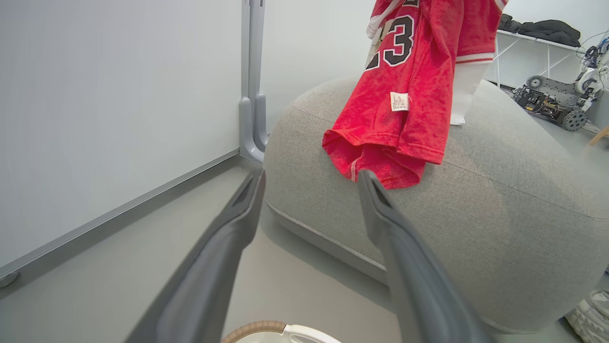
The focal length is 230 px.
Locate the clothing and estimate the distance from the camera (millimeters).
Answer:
(404,72), 321 millimeters

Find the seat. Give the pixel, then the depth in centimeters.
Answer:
[499,214], 29.9 centimeters

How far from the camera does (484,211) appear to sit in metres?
0.305

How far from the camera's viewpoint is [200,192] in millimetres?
646

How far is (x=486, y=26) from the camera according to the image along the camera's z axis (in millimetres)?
301

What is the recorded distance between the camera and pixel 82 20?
0.311 meters

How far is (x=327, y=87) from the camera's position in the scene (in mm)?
474

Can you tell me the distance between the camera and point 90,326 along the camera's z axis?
35.2cm

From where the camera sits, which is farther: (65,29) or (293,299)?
(293,299)

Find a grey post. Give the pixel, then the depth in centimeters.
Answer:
(252, 95), 69.8 centimeters

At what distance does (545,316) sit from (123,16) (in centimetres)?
79.3

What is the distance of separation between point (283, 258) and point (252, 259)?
0.068 meters

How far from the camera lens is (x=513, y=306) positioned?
326 millimetres

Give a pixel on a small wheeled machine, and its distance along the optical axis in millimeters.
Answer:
[552,99], 2142 millimeters

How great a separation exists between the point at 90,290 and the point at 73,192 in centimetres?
18.1

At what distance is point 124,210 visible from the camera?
487 mm

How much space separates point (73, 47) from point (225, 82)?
30.9cm

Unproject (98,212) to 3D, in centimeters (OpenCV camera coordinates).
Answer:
(-41.1, 10.0, 44.0)

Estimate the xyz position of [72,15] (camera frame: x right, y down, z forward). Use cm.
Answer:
(-32.6, -20.5, 29.9)

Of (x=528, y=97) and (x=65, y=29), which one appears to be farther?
(x=528, y=97)

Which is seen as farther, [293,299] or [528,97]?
[528,97]
